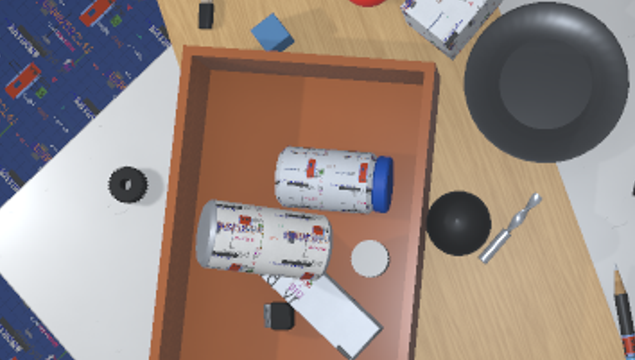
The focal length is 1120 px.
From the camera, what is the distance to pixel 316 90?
3.951ft

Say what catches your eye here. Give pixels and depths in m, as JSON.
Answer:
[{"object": "jar", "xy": [334, 180], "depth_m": 1.125}, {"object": "can", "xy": [264, 240], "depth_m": 1.067}]

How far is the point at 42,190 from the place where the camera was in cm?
125.1

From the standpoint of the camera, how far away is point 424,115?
1107 mm

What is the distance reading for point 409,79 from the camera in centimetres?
116.2

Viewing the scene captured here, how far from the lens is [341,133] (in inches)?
47.01

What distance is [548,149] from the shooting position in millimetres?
1144
